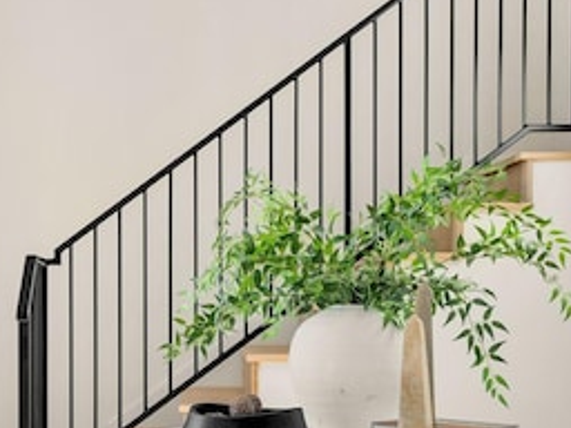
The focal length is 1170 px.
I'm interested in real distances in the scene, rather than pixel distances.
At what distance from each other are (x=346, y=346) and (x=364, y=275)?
0.66 feet

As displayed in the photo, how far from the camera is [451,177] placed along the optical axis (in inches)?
112

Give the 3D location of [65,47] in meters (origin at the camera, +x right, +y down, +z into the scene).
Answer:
(-0.99, -0.75, 5.32)

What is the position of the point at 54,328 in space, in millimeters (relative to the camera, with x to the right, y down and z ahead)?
(-1049, 520, 5254)

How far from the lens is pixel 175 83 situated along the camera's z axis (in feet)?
17.5

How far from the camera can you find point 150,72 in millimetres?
5337

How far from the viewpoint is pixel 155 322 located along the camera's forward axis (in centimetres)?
527

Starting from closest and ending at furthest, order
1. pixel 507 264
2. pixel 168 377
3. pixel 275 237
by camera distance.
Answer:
pixel 275 237
pixel 507 264
pixel 168 377

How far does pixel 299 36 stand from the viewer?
5387 millimetres

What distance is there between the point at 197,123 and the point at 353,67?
0.76m

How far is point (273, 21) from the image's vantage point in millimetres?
5382

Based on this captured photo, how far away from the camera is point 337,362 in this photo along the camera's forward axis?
273cm

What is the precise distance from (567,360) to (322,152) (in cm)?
157

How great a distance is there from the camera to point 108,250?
5273 mm

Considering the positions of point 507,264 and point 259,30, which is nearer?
point 507,264

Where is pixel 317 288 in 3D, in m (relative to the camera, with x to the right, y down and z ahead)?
(0.08, 0.18, 2.82)

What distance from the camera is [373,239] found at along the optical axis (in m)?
3.00

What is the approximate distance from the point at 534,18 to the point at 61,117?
2185 mm

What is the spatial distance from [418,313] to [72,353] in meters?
2.71

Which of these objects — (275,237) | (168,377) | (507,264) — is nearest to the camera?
(275,237)

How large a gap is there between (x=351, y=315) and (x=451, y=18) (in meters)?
2.62

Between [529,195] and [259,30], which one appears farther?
[259,30]

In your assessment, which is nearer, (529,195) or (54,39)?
(529,195)
